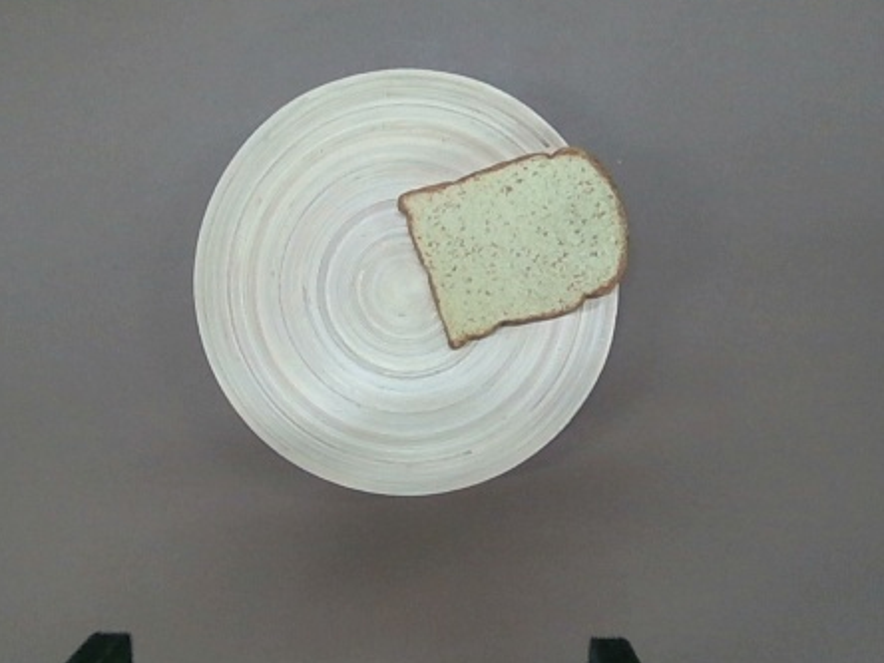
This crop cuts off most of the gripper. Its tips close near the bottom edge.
The Euclidean distance from the gripper fingertips to the plate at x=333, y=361 is 42 cm.
The end effector reaches the bread at x=522, y=237 with its fingertips after moving 8 cm right, 11 cm up and 38 cm forward.
The straight-line distance between the gripper tips and the darker brown crust at x=568, y=152 is 41 cm.
